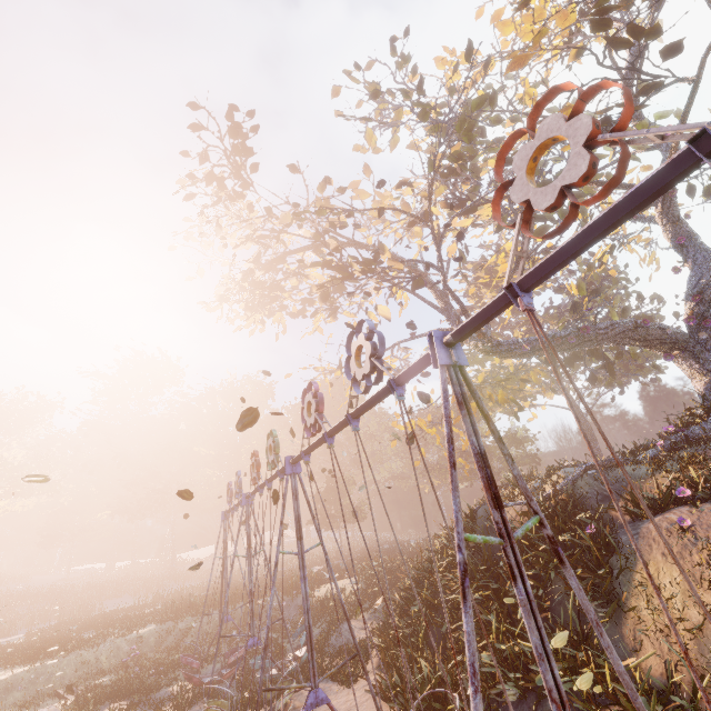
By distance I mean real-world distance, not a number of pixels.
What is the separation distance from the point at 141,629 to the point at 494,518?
2700 cm

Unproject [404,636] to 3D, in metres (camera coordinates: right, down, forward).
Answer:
(1.64, 9.32, 11.81)

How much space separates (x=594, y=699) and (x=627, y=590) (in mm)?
2517

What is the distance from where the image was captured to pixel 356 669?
40.6 ft

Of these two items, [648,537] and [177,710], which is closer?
[648,537]

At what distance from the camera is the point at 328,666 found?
40.9ft

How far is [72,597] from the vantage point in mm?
41812

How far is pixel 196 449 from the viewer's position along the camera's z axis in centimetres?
5919

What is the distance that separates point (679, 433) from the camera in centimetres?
1289

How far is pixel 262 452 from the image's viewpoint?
71.2 metres

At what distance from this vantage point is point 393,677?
9.85m

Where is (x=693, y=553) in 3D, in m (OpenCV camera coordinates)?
(7.52, 4.41, 7.90)

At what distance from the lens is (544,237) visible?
114 inches

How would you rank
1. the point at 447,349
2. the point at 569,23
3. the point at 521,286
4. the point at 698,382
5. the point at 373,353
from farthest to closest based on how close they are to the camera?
the point at 569,23 → the point at 698,382 → the point at 373,353 → the point at 447,349 → the point at 521,286

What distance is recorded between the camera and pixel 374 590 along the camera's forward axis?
21000 mm

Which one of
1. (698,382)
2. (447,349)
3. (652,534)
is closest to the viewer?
(447,349)

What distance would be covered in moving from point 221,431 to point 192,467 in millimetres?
9494

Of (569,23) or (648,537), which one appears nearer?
(648,537)

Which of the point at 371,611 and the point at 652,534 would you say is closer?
the point at 652,534

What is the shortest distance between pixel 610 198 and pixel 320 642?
99.3 ft

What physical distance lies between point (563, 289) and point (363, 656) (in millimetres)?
35394

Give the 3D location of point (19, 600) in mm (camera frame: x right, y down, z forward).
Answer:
(-39053, 28467, 41312)

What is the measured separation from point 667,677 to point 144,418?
89785mm
